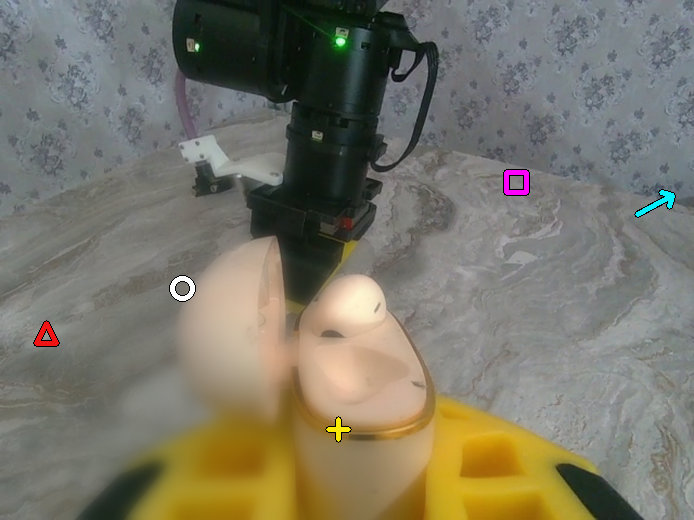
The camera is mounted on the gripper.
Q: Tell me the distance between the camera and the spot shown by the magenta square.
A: 56.3 cm
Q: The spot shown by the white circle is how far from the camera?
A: 37.3 cm
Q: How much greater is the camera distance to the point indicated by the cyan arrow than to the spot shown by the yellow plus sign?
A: 51.3 cm
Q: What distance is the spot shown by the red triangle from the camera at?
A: 32.5 cm
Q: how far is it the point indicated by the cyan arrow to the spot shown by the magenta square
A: 21.2 cm
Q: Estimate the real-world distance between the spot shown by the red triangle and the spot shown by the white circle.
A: 10.5 cm
